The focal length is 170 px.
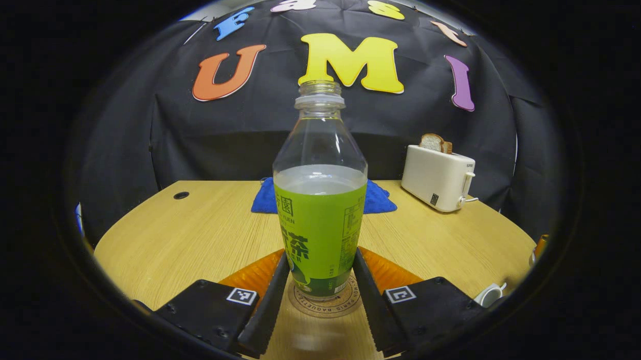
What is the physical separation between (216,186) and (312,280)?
48.4 centimetres

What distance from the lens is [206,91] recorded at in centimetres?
39.1

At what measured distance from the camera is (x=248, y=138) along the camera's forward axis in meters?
0.455

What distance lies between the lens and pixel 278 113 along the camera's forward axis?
433 millimetres

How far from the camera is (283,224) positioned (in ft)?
0.315

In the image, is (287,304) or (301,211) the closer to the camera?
(301,211)

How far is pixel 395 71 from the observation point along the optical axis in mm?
380

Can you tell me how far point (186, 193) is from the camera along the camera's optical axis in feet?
1.223

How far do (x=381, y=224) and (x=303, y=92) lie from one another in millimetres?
280

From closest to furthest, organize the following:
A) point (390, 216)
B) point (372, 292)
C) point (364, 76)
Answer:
point (372, 292) < point (390, 216) < point (364, 76)

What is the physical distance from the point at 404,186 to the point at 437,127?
0.963 ft

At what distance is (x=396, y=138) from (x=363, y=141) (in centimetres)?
11.2

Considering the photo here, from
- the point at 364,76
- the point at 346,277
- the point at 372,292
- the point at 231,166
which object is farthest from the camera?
the point at 231,166

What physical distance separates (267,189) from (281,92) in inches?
13.06

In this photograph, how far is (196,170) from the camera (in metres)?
0.489

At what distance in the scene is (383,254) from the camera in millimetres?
202

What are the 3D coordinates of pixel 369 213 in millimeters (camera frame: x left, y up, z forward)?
(-104, -80, 323)

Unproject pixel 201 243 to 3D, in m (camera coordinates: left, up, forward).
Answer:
(0.198, -0.119, 0.197)

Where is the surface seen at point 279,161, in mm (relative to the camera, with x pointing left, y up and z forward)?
(24, 12, 92)

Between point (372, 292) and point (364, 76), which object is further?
point (364, 76)

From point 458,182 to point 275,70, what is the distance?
0.611m

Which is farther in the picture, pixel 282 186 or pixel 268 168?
pixel 268 168

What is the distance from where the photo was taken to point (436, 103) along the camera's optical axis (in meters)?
0.408
